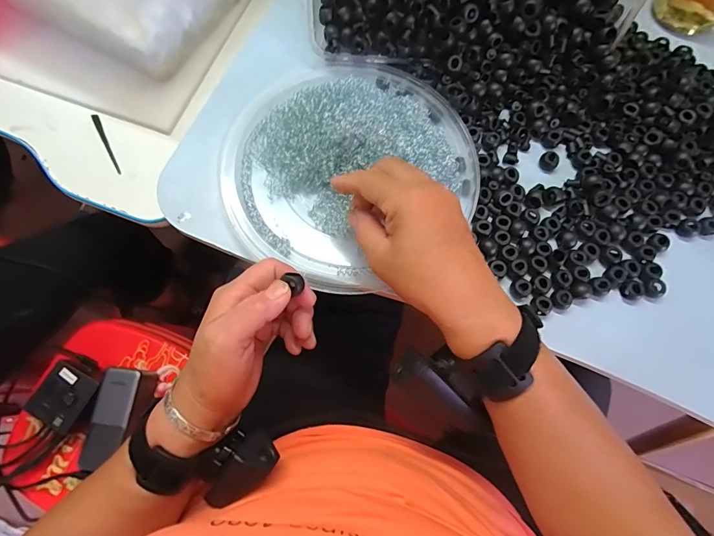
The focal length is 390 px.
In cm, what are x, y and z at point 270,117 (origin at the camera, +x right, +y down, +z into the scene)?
(-8.5, -14.7, 38.2)

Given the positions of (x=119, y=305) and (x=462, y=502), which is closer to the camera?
(x=462, y=502)

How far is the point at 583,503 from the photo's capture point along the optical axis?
244 mm

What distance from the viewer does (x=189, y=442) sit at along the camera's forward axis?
0.267m

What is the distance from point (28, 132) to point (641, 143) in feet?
2.271

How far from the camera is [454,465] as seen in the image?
1.247 ft

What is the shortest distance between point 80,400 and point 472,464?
531 mm

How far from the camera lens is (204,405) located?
26.0cm

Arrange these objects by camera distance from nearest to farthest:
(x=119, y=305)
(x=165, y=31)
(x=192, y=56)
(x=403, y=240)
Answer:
(x=403, y=240) < (x=165, y=31) < (x=192, y=56) < (x=119, y=305)

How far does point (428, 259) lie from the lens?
0.253 meters

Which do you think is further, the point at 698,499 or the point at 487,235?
the point at 698,499

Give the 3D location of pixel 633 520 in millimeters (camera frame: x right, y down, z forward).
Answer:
(164, 149, 232)

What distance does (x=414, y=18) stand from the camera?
377mm

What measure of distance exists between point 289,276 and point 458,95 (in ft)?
0.798

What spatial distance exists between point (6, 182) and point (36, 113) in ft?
1.471

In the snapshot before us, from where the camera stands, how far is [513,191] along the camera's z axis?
1.220 feet

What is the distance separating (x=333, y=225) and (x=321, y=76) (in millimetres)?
157

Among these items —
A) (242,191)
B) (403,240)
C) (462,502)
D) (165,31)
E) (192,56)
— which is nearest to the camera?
(403,240)

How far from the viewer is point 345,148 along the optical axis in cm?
34.7

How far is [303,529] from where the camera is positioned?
221 millimetres

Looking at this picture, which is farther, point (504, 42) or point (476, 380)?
point (504, 42)

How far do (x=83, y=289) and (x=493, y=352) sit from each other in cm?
68.9

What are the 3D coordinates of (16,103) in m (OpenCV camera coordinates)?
(-0.413, -0.199, 0.475)
